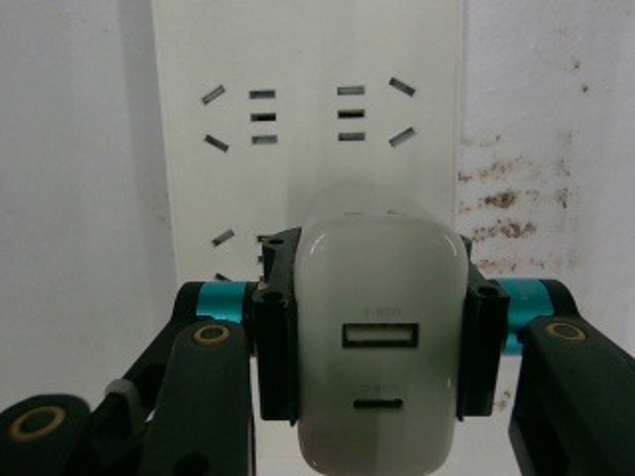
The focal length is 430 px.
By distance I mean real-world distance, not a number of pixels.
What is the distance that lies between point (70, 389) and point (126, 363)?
2.9 centimetres

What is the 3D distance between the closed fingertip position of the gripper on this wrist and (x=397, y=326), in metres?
0.034

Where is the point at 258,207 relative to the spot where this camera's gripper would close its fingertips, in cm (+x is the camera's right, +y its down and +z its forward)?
(-2.6, -1.8, 1.6)

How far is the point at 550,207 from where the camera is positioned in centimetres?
14.9

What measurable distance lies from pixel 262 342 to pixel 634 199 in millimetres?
140

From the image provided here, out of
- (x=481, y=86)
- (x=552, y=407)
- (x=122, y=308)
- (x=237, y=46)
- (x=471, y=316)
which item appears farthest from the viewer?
(x=122, y=308)

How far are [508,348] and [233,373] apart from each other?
0.053 metres

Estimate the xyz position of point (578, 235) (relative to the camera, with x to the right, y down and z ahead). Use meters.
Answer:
(0.091, -0.001, 0.150)

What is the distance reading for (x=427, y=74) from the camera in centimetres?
11.9

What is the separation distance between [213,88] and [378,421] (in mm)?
98

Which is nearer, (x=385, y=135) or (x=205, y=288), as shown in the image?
(x=205, y=288)

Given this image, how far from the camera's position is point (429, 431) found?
84 millimetres

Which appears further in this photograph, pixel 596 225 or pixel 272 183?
pixel 596 225

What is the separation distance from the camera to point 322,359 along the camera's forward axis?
0.081 metres

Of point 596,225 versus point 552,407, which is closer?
point 552,407

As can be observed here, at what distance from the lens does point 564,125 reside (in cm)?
14.4

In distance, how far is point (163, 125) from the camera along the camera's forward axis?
0.127 meters

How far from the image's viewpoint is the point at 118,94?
0.154 meters

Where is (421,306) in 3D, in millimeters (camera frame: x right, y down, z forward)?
(19, 12, 78)

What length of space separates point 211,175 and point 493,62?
9.9 cm

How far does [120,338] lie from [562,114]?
0.601 feet

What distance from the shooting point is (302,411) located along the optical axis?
0.085m

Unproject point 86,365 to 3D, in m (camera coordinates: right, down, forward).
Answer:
(-0.095, 0.053, 0.176)

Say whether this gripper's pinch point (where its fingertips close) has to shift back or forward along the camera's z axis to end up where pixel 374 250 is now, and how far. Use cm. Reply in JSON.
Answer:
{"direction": "back", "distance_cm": 3.6}

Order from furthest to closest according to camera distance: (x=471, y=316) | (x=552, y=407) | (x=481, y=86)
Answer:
1. (x=481, y=86)
2. (x=471, y=316)
3. (x=552, y=407)

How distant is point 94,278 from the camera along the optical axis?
0.552ft

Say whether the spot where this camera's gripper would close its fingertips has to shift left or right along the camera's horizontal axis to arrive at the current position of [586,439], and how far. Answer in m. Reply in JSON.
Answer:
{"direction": "right", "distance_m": 0.023}
